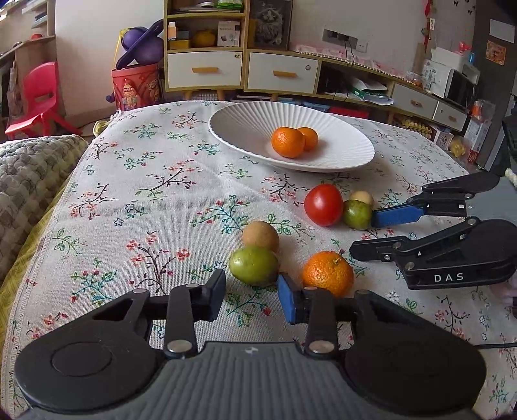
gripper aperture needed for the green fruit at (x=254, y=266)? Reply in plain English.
Side to side, the width of the green fruit at (x=254, y=266) is about 33 mm.
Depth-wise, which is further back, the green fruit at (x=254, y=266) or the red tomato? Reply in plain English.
Out of the green fruit at (x=254, y=266) and the red tomato, the one further from the camera is the red tomato.
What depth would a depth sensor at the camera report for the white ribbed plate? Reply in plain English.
Along the camera's viewing axis, the white ribbed plate is 307 mm out.
